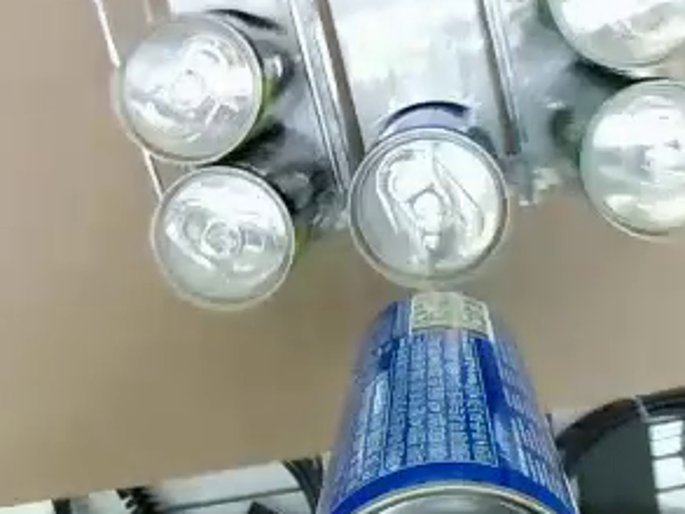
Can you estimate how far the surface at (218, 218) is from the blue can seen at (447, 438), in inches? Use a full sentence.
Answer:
The Euclidean distance from the blue can seen at (447, 438) to the surface at (218, 218) measures 7 inches.
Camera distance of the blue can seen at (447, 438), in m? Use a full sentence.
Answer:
The depth of the blue can seen at (447, 438) is 0.15 metres.
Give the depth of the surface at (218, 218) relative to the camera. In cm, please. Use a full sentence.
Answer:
From the lens, the surface at (218, 218) is about 30 centimetres away.
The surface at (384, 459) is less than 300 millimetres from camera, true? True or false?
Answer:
True.
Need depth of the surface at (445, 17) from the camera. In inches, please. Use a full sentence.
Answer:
The depth of the surface at (445, 17) is 15 inches.
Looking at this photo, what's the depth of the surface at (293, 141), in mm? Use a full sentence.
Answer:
The distance from the camera to the surface at (293, 141) is 393 millimetres.
